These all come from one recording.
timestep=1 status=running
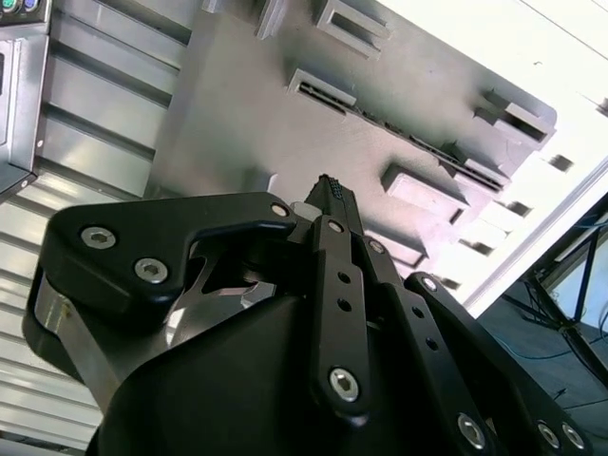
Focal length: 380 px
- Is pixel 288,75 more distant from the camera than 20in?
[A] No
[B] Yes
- A
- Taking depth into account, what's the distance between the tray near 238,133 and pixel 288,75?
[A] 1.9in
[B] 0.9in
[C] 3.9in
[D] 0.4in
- A
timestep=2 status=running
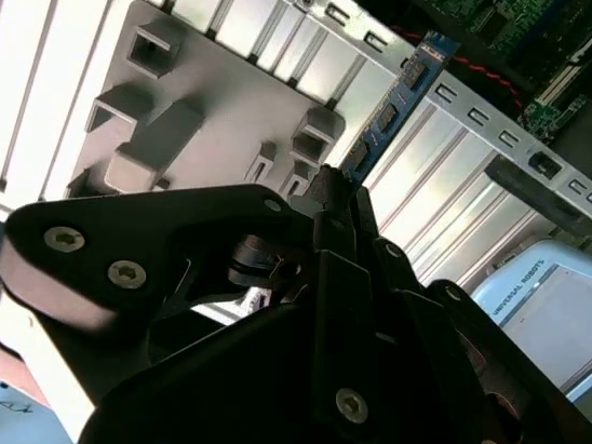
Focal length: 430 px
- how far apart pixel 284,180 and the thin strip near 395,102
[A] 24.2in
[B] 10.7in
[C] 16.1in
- B
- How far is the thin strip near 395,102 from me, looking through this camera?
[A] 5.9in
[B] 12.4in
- A
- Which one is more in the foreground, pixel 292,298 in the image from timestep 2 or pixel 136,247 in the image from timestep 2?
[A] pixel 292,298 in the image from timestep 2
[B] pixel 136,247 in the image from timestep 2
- B
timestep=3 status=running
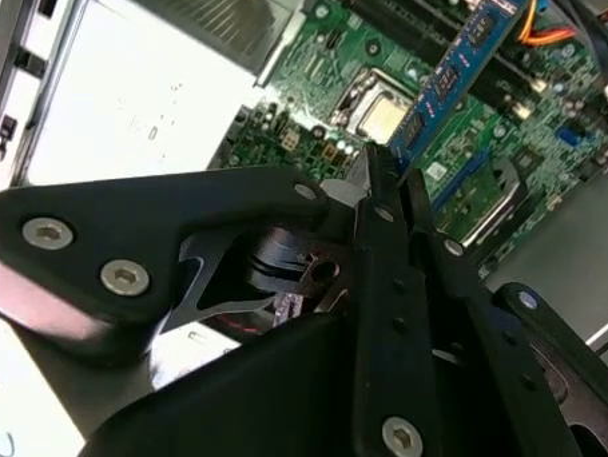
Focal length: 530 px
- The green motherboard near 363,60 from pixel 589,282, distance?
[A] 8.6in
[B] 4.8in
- A
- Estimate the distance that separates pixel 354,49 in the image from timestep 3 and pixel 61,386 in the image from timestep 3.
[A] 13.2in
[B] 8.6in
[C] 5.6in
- A
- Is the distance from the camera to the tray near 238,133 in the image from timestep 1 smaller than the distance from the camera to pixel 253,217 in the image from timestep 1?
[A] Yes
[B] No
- B
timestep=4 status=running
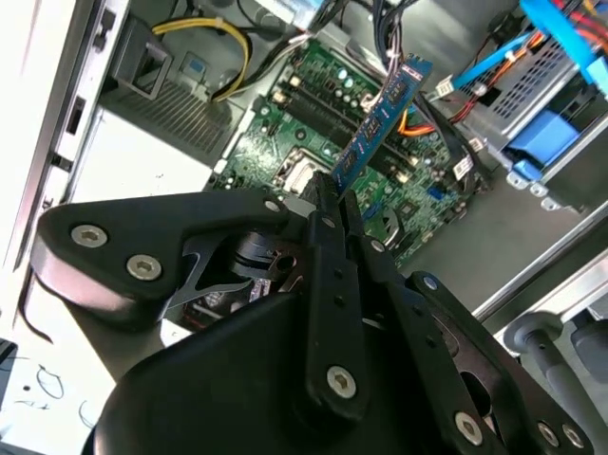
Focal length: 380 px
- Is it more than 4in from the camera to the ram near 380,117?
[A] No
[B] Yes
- B
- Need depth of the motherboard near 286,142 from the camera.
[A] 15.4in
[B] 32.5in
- A
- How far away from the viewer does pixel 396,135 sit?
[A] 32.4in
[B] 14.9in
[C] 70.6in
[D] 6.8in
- B
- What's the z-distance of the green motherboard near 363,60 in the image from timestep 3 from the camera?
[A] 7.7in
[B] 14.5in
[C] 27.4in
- B
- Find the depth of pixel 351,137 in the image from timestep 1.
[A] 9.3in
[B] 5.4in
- A
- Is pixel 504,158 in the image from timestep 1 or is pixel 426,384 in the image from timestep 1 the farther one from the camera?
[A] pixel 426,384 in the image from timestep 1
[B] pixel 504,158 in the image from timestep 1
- B
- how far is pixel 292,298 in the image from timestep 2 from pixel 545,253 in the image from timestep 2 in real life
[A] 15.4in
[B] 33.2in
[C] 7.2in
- A
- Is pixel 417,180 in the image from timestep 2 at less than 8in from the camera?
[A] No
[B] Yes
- A
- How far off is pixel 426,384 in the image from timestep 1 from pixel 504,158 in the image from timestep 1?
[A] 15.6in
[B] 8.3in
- B
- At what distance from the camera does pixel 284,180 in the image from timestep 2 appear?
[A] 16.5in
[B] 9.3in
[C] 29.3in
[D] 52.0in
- A
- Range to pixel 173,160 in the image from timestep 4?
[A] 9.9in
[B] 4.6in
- A
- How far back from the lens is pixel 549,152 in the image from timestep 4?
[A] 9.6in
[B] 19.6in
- A
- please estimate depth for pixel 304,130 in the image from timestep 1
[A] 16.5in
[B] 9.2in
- B
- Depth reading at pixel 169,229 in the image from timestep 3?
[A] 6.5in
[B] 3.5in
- B
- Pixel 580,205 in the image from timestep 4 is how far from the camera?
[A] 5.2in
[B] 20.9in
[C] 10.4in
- C
